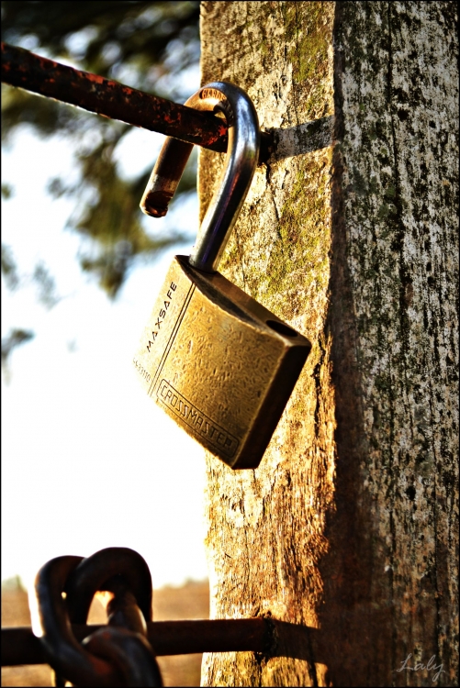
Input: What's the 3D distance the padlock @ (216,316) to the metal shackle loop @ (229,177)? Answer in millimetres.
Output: 34
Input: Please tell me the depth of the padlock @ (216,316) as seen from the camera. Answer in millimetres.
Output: 217
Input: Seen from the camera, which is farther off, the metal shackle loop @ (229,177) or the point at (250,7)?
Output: point at (250,7)
